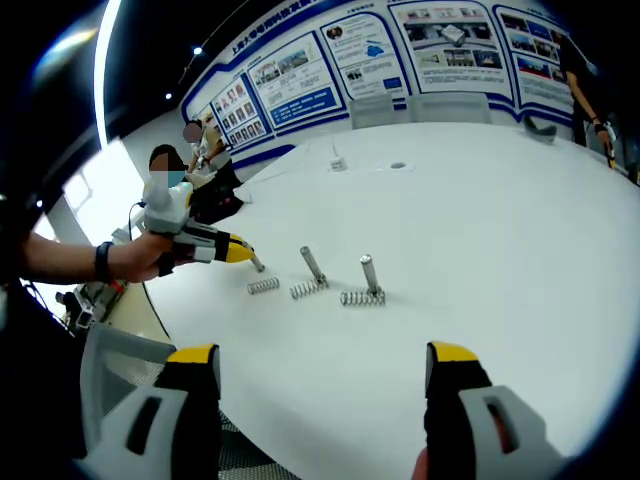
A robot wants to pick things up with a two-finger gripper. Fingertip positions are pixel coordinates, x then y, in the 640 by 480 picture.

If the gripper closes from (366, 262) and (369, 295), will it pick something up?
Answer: Yes

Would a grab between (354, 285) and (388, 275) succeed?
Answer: Yes

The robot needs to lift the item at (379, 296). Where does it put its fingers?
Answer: [[357, 286], [386, 278]]

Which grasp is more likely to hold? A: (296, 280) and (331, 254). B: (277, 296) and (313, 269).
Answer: A

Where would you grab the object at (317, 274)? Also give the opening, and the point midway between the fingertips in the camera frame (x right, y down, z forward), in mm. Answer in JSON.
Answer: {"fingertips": [[309, 276], [319, 257]], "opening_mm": 32, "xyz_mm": [-12, 24, 268]}

